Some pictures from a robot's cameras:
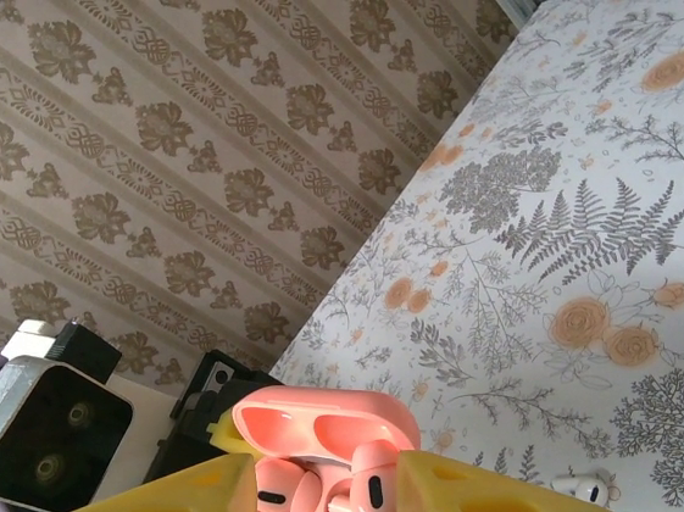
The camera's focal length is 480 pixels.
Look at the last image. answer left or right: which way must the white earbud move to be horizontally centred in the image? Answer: left
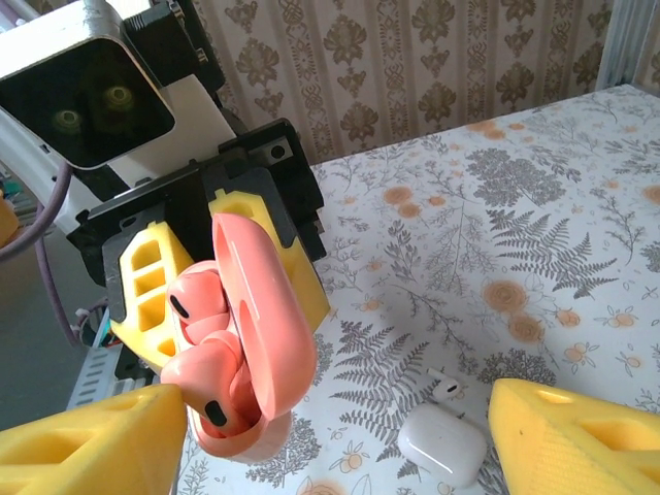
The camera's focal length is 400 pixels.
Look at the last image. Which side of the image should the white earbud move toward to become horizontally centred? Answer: left
